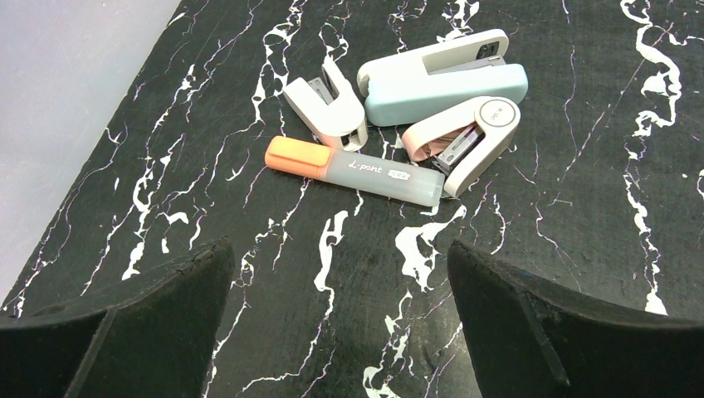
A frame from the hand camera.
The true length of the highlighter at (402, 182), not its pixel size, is 115 mm.
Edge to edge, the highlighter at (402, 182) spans 22 mm.
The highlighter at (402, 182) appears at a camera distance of 220 mm.
